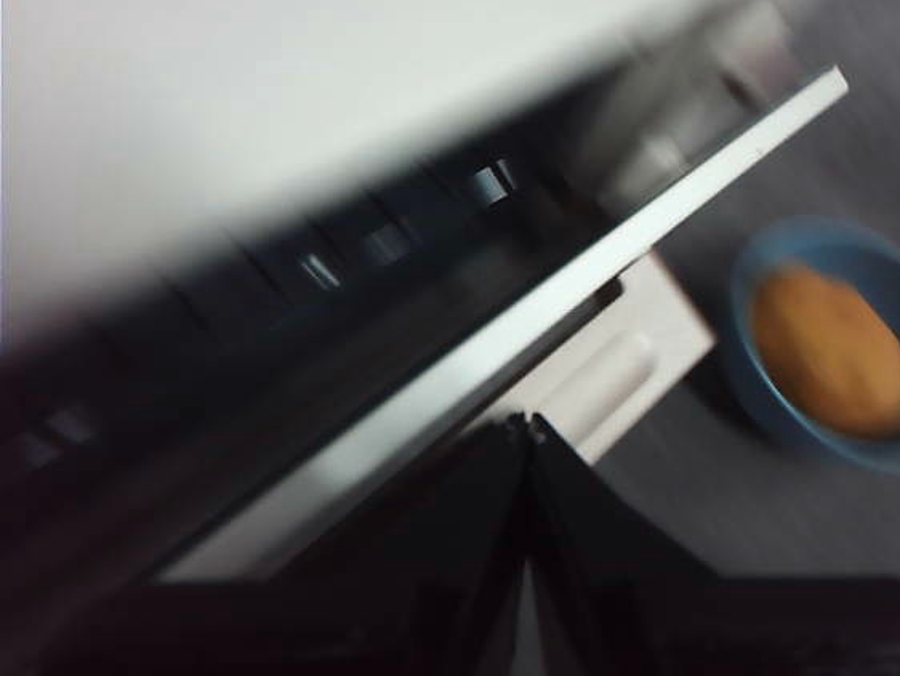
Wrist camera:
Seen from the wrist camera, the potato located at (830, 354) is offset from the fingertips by 14.1 cm right.
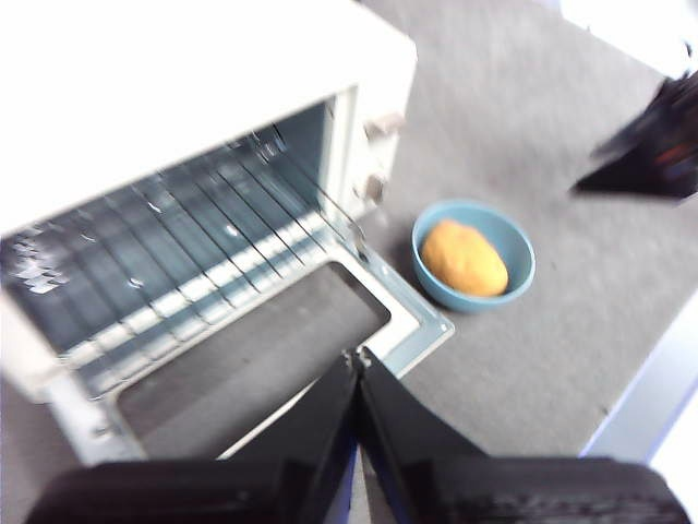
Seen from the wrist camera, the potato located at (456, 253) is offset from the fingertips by 9.7 cm right.
